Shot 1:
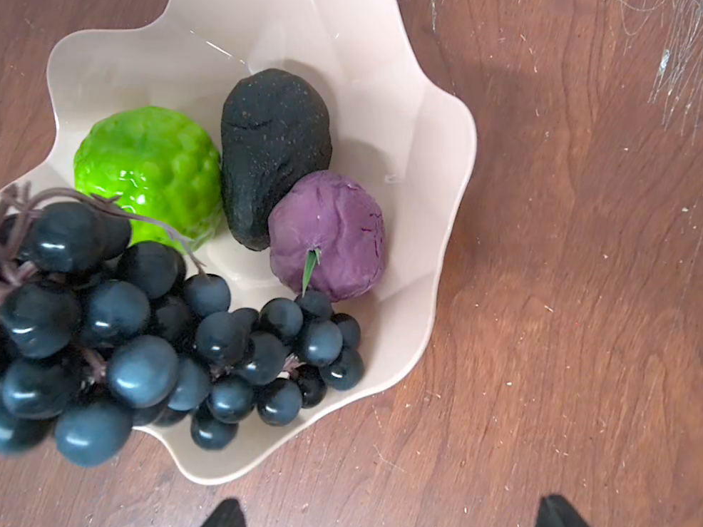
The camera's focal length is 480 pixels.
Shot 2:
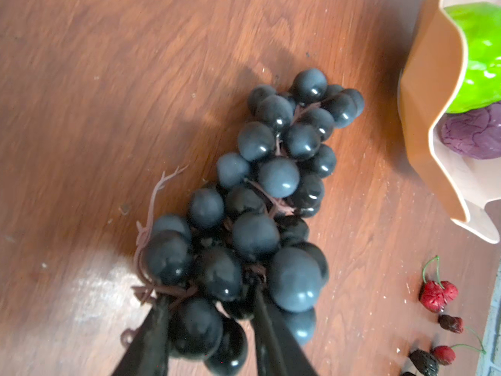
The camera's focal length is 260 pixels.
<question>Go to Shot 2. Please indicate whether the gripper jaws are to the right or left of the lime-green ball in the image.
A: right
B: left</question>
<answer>B</answer>
